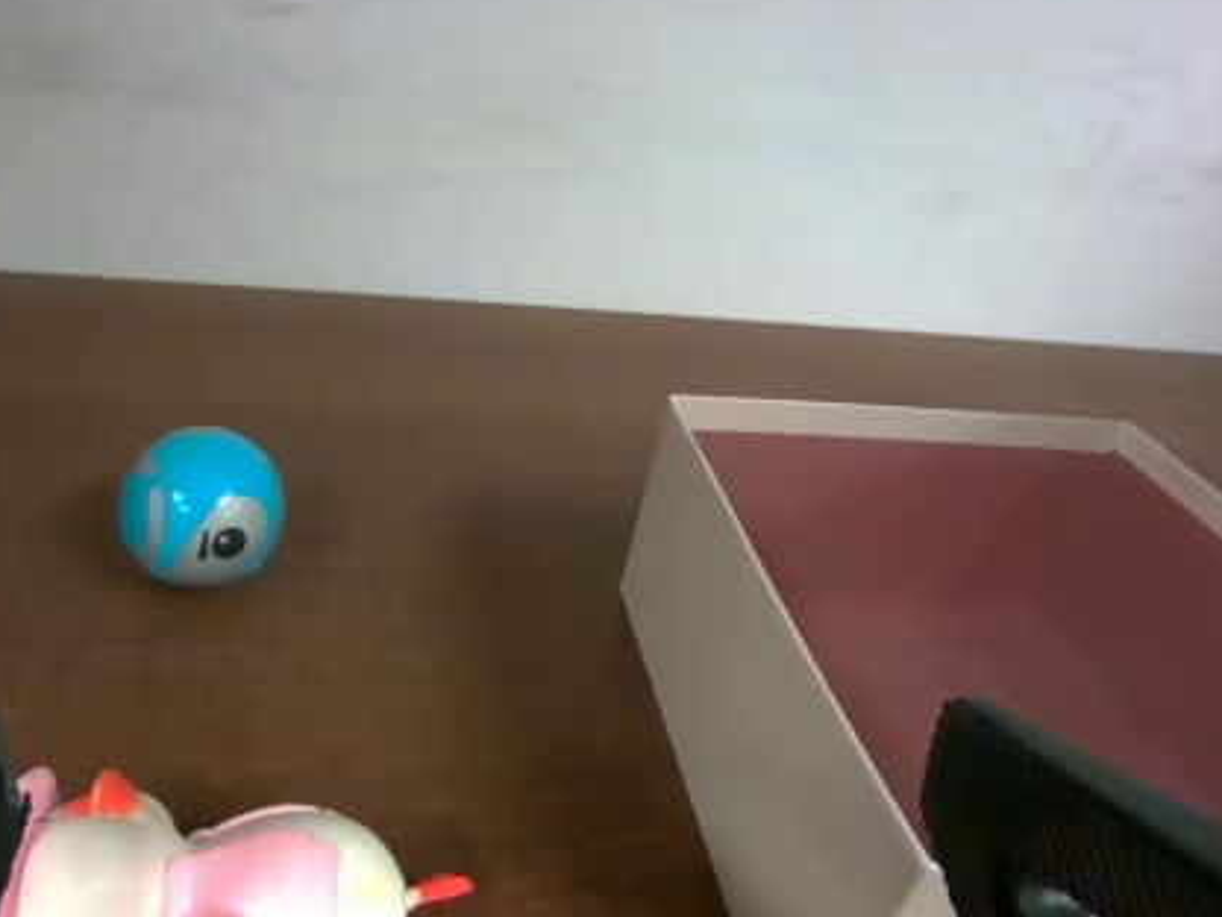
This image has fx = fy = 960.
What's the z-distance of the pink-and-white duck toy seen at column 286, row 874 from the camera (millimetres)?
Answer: ~211 millimetres.
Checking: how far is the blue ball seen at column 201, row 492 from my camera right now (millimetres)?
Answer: ~332 millimetres.
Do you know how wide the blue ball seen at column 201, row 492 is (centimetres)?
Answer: ~5.6 centimetres.
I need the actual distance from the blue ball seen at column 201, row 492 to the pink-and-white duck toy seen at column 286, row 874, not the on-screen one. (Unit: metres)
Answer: ~0.153 metres.
